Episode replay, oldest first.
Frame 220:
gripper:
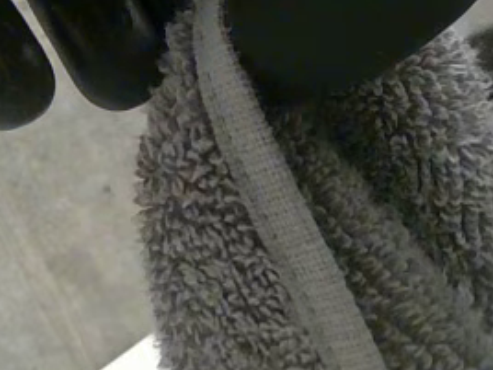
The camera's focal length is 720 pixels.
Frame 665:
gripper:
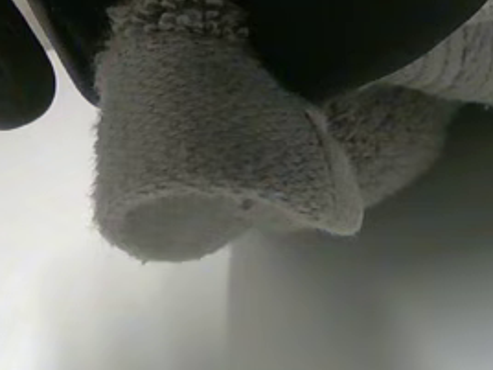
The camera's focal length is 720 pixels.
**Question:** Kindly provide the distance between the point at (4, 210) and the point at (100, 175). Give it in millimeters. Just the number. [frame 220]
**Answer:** 101

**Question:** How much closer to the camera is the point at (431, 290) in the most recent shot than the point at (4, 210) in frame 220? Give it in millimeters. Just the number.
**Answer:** 456

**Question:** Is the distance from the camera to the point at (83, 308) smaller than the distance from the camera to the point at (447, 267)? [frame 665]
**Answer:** no

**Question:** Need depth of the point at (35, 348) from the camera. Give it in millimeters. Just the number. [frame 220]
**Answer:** 694

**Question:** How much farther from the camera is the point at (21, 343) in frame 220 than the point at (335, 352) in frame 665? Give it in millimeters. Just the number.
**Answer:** 473

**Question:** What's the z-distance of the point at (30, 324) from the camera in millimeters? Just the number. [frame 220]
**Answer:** 690

